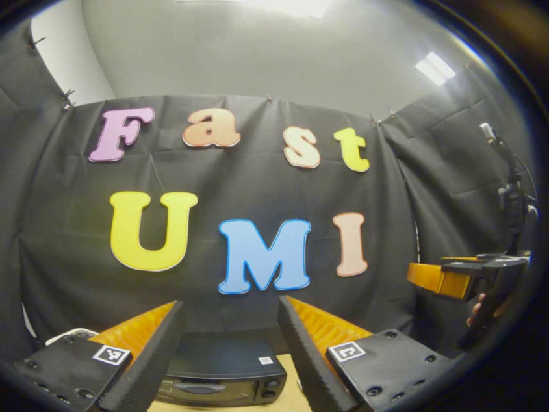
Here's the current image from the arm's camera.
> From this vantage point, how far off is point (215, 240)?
28.5 inches.
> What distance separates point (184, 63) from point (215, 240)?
90.2 inches.
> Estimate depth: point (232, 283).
27.3 inches.
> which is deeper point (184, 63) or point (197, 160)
Point (184, 63).
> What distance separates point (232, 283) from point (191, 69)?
96.2 inches.
